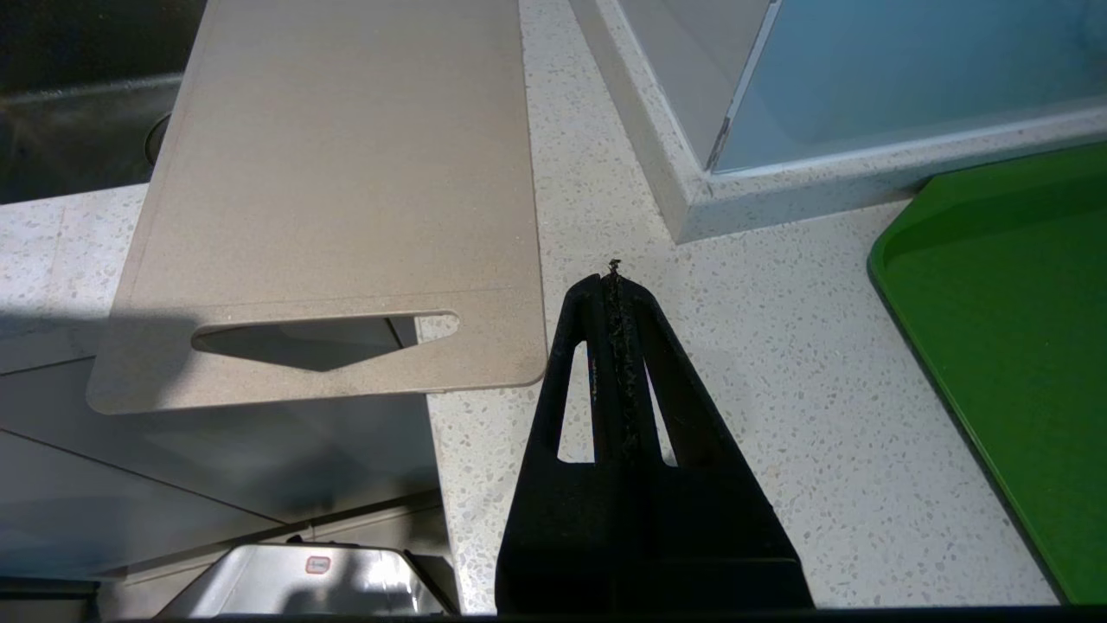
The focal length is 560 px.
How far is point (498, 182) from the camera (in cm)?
38.1
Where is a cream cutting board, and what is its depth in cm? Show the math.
Position in the image: (337, 190)
Edges: (141, 208), (532, 182)
Apparent size = sqrt((532 - 141)^2 + (208 - 182)^2) = 392 px
True size ≈ 25.6 cm
Distance from the camera = focal length * true size / apparent size = 560 * 25.6 / 392 = 36.6 cm
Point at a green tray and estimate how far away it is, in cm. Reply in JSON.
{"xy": [1012, 346], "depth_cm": 34.0}
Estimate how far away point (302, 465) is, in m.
0.71
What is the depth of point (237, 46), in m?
0.43
